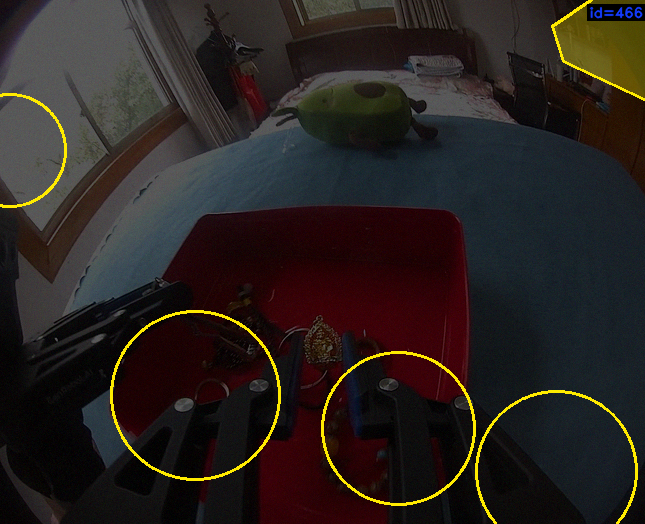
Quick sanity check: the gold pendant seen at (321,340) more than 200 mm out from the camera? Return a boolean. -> False
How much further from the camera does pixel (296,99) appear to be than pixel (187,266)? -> 1441 mm
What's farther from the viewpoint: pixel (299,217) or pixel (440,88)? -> Pixel (440,88)
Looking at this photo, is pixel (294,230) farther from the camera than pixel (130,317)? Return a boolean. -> True
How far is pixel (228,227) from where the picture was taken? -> 242 mm
